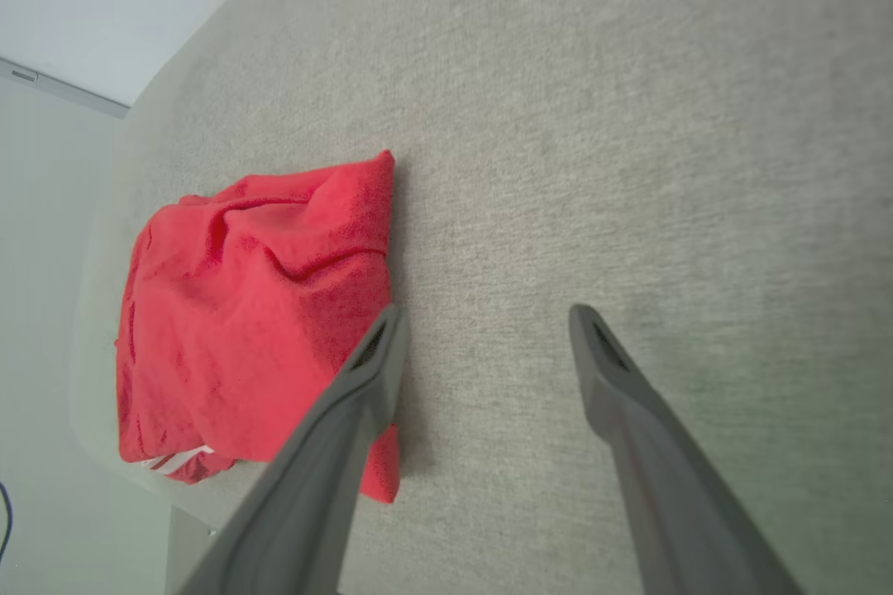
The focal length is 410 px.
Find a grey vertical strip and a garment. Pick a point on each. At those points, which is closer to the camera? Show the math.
Grey vertical strip: pixel (52, 88), depth ≈ 77.8 cm
Garment: pixel (258, 283), depth ≈ 16.1 cm
Comparison: 16.1 < 77.8
Answer: garment
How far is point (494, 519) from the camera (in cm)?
14.8
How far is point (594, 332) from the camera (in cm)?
9.5
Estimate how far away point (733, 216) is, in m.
0.115
